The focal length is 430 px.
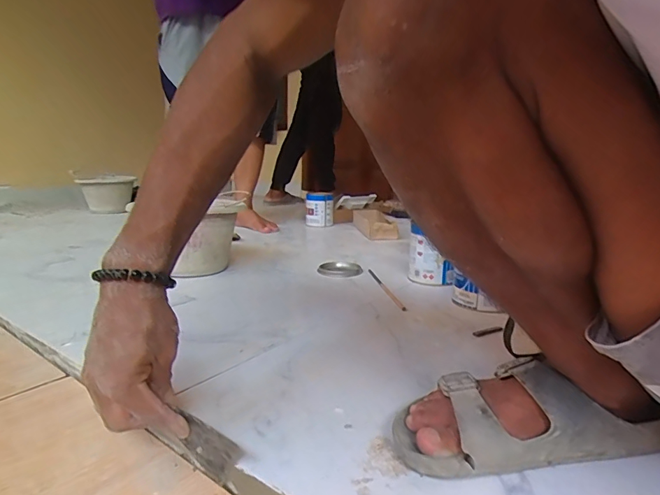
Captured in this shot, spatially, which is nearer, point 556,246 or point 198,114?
point 556,246

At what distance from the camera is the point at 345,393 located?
1.551 feet

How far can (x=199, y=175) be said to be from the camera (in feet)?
1.170

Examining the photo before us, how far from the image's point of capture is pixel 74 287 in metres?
0.848

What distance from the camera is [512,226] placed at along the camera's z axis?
0.239 metres

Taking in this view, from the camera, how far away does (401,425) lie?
399 millimetres

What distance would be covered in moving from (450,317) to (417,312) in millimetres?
55

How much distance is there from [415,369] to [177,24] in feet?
4.802

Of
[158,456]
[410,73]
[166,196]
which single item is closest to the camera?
[410,73]

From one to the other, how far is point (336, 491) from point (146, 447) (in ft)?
0.648

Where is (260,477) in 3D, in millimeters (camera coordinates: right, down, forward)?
(-56, 187, 346)

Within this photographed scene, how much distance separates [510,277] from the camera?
0.293 metres

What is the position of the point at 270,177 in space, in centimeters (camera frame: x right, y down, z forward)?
(-33.4, -39.4, 241.3)

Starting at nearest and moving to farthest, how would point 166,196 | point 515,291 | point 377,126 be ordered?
point 377,126
point 515,291
point 166,196

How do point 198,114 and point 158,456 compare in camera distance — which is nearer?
point 198,114

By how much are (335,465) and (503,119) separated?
0.302 metres

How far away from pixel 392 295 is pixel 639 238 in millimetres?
577

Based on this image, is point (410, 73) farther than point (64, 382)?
No

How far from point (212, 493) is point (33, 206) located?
6.653 ft

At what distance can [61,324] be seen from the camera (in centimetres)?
64.3

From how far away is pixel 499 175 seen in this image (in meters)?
0.224

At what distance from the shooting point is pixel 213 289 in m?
0.857

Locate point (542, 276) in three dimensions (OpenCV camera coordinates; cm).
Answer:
(13.3, 1.8, 26.7)
